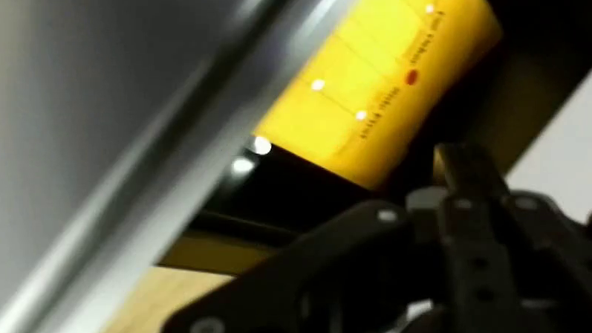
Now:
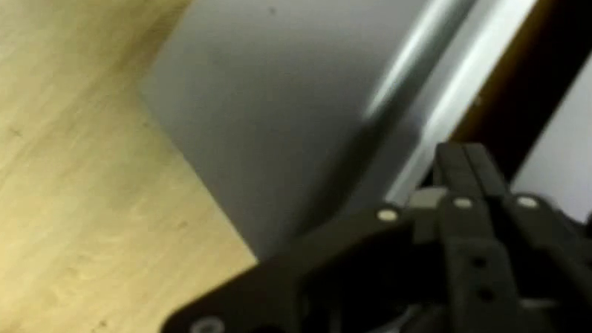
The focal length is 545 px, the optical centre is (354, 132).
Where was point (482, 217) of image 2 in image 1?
on the gripper
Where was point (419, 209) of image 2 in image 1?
on the gripper
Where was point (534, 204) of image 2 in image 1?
on the gripper
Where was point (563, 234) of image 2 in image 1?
on the gripper
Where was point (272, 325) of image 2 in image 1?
on the gripper
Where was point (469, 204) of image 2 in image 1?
on the gripper
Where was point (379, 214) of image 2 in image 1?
on the gripper
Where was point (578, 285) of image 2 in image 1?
on the gripper
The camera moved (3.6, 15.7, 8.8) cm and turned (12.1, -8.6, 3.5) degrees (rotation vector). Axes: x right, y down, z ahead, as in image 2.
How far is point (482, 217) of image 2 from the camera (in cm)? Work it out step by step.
Same point in image 1: it moves with the camera, so can't triangulate
Depth by eye ≈ 11.8 cm
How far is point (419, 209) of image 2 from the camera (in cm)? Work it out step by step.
Same point in image 1: it moves with the camera, so can't triangulate
Depth by eye ≈ 12.7 cm
